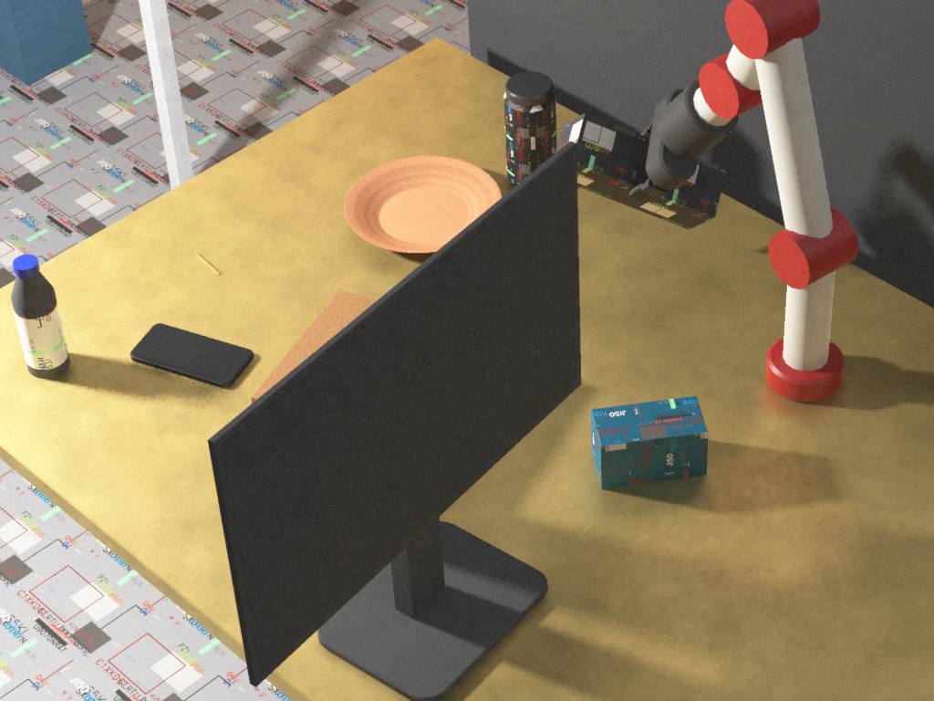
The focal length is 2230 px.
The bottle at (38, 319) appears at a camera distance of 2.7 m.
From the lens, the jar at (529, 123) is about 2.9 m away.
From the plate at (419, 202) to the bottle at (38, 319) it is 0.6 m.
By my estimate, point (725, 96) is 2.5 m from the camera.
The distance separating the jar at (529, 123) and the box at (625, 170) is roughly 0.2 m.
